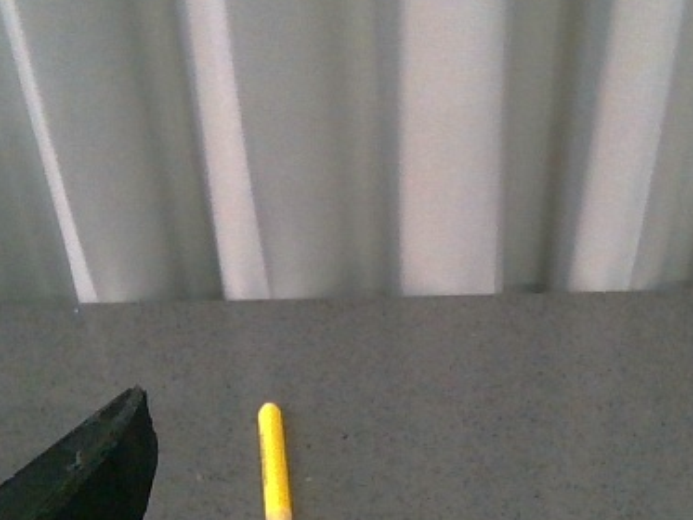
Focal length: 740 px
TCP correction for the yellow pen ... Left 7.3cm, then down 28.8cm.
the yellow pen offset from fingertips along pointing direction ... 23.7cm.
